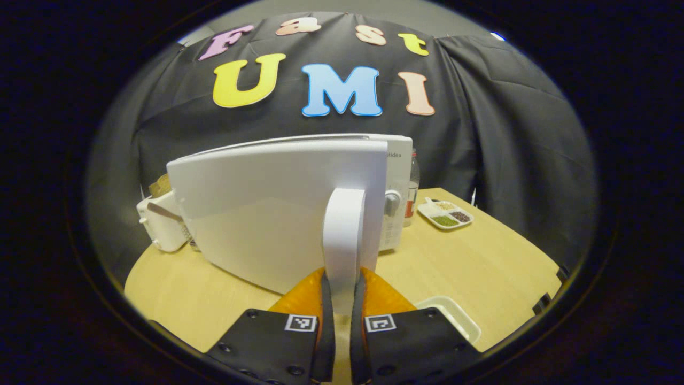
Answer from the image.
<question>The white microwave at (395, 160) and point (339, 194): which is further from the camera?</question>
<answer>The farther one is the white microwave at (395, 160).</answer>
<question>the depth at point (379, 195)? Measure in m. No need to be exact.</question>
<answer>It's 0.11 meters away.</answer>
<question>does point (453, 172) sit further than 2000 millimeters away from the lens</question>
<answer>Nope</answer>
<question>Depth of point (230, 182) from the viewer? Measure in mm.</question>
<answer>Close to 125 millimeters.</answer>
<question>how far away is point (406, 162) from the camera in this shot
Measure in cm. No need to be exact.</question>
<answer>26 centimeters.</answer>
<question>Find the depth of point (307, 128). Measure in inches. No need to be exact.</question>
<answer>It's about 26 inches away.</answer>
